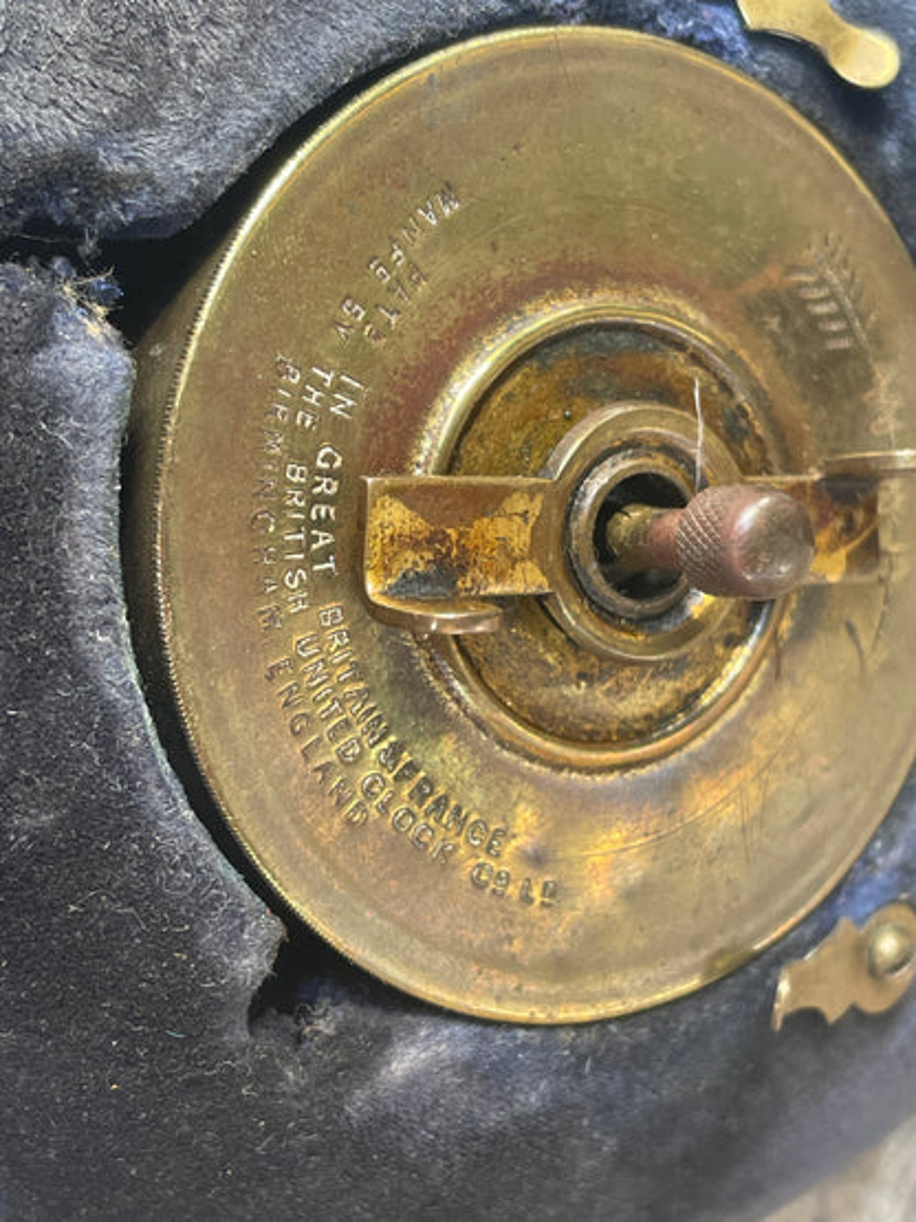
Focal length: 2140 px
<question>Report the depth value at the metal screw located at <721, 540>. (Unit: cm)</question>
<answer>11.3</answer>
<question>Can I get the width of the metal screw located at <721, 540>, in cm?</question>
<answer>0.6</answer>
